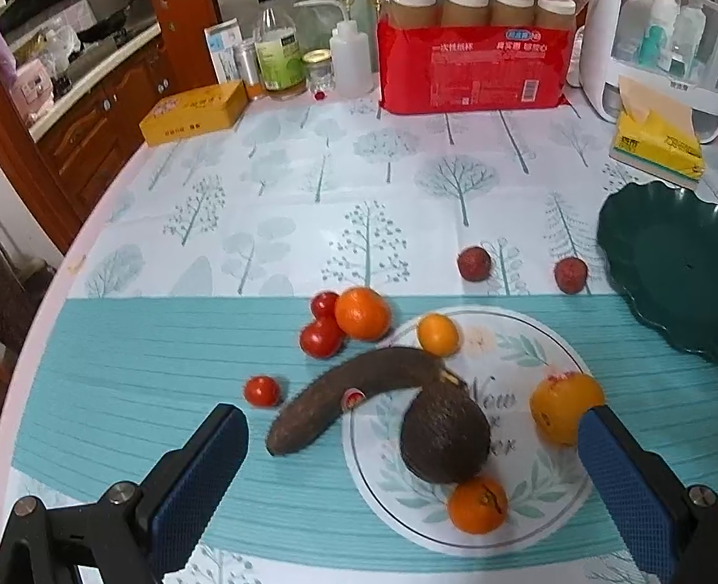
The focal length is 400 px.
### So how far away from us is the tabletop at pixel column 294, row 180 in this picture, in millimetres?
~477 mm

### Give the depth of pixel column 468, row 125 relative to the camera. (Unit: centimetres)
~51.0 cm

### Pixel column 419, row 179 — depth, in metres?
~0.448 m

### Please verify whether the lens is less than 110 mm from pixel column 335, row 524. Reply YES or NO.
NO

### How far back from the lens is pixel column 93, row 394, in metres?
~0.334 m

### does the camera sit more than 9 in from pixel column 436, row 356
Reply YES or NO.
YES

